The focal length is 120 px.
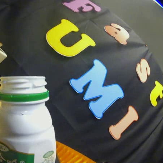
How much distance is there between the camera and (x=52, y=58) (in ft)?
2.51

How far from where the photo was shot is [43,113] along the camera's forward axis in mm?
79

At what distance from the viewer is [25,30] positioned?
29.96 inches

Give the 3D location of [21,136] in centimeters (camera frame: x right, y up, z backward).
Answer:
(-3.6, -4.1, -6.2)

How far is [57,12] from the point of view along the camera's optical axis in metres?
0.87

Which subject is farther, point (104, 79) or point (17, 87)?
point (104, 79)

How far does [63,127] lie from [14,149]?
2.305 feet

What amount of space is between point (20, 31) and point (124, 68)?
33.47 inches

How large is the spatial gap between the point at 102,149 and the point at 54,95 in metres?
0.58

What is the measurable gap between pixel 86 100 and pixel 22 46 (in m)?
0.61

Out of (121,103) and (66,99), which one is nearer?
(66,99)

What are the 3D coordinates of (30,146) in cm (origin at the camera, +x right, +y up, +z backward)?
(-3.0, -5.0, -6.3)

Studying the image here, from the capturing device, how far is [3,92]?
6.5cm

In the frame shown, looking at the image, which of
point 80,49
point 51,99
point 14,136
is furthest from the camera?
point 80,49

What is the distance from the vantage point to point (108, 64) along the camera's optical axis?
864 millimetres

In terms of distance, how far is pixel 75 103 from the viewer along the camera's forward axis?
74.6 centimetres

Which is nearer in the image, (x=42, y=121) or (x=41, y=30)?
(x=42, y=121)

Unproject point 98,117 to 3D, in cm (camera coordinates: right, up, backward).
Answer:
(13.2, -26.1, -77.4)

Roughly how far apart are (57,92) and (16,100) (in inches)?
26.64

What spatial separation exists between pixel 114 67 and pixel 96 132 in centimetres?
53.1

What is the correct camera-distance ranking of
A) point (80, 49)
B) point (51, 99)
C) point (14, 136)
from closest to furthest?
point (14, 136) → point (51, 99) → point (80, 49)

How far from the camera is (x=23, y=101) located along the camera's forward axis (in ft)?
0.22

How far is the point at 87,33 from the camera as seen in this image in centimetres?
88.0
